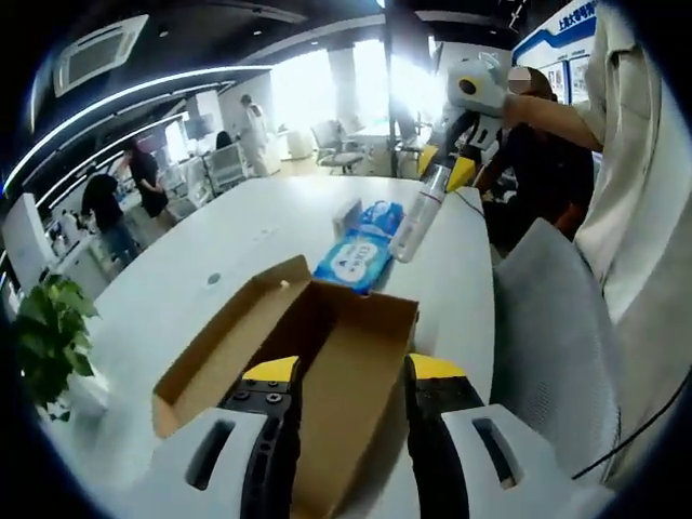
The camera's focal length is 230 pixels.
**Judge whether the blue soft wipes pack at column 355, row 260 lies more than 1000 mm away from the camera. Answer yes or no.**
No

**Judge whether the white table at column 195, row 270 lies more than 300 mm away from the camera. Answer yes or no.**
Yes

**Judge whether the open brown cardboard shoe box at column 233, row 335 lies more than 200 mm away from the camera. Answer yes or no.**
Yes

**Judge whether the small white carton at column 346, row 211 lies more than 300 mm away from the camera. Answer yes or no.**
Yes

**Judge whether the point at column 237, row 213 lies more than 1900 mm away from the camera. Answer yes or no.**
No

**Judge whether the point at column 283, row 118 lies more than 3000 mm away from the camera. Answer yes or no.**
Yes

